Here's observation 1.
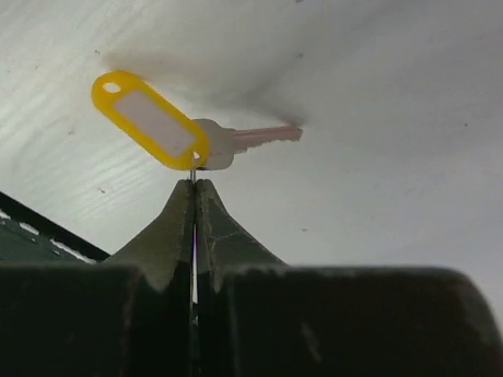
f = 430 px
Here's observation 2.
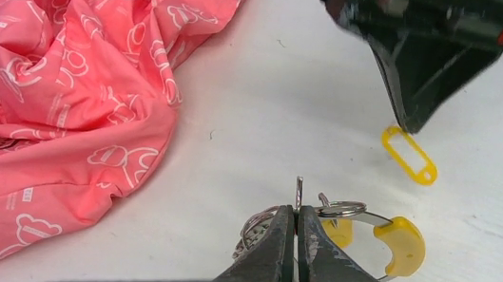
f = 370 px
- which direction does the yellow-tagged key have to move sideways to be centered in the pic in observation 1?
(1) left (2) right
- (2) right
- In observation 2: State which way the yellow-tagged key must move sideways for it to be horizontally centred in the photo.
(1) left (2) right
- (1) left
